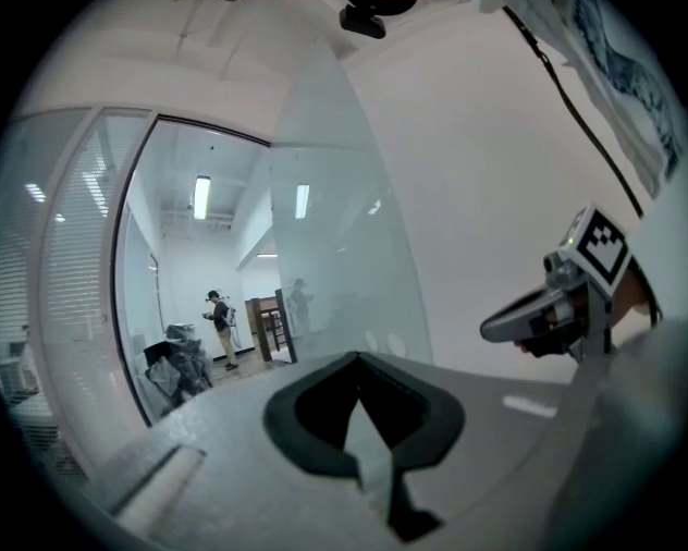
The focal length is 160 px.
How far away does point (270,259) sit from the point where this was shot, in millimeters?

4011 millimeters.

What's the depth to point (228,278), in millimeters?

3221 millimeters.

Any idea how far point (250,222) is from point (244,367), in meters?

2.431 meters.

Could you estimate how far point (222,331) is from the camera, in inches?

96.9 inches.

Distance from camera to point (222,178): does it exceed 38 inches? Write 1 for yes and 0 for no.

1

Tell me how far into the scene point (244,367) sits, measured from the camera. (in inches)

92.2 inches.

